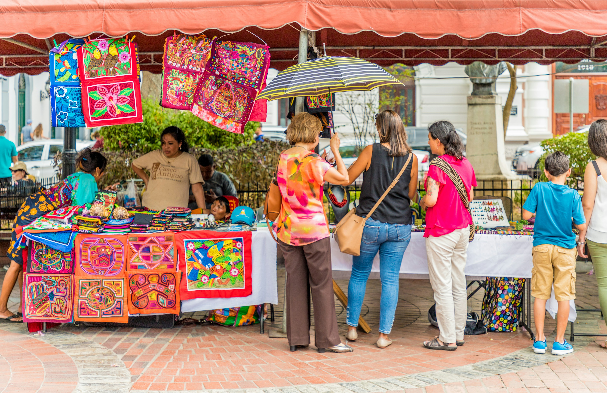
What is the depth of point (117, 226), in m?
5.246
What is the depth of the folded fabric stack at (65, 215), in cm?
523.4
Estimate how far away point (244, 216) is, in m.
5.484
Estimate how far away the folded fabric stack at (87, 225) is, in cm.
523.4
